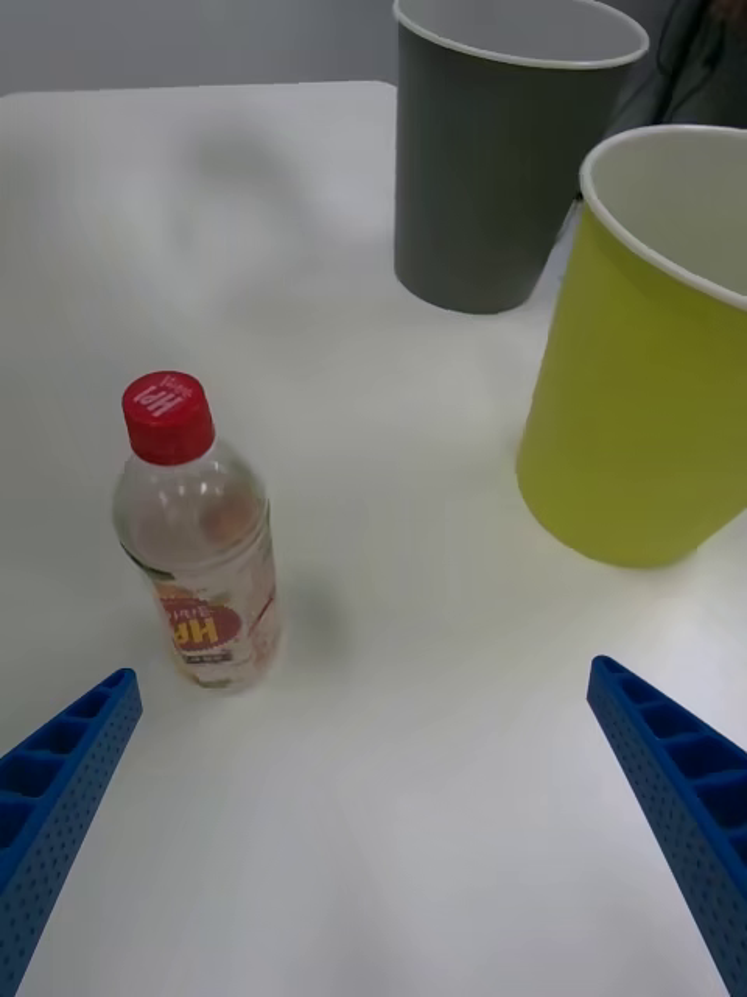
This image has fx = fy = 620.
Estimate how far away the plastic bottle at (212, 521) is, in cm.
25.9
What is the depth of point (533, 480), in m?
0.46
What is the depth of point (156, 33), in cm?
154.6
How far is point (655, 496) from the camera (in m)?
0.37
